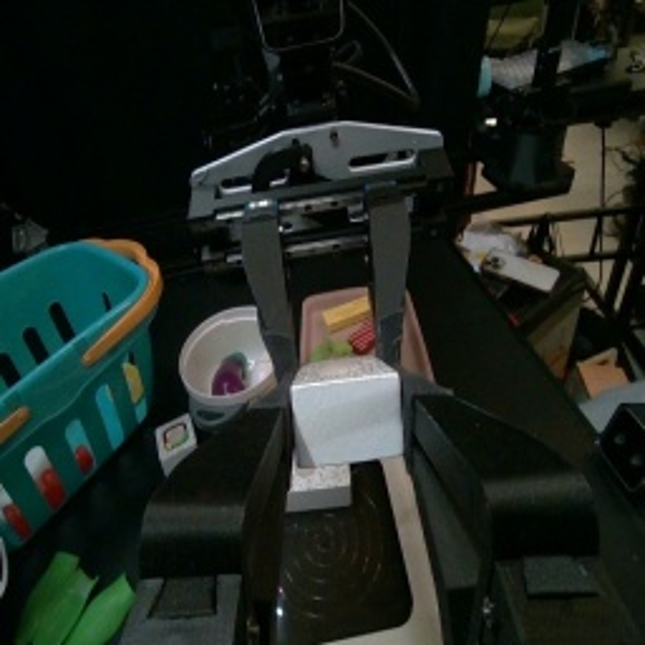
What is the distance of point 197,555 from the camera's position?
0.071 m
